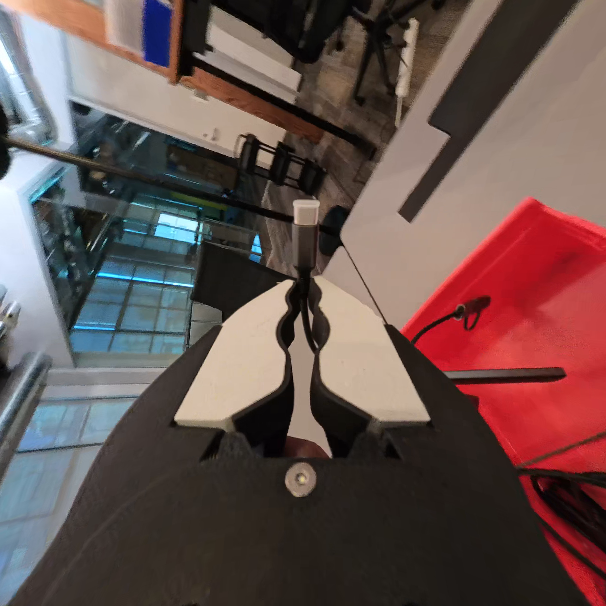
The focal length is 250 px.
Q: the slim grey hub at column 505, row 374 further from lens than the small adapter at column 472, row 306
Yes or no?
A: No
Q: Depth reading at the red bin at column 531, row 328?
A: About 10 inches
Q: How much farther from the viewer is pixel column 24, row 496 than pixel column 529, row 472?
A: About 119 inches
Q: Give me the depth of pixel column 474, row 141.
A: About 14 inches
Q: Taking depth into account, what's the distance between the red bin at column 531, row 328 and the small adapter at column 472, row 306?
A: About 3 inches
